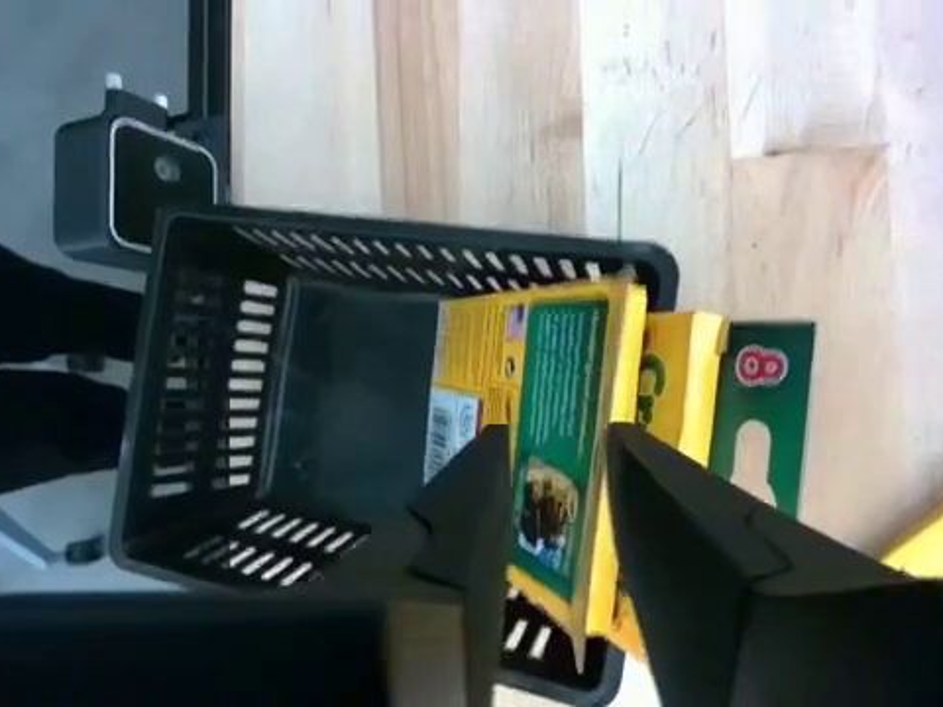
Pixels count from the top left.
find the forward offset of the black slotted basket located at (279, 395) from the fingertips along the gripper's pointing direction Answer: Approximately 123 millimetres
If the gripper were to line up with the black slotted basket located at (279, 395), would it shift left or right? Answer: Left
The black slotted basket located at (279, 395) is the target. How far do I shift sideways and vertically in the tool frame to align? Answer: Left 98 millimetres, then down 43 millimetres
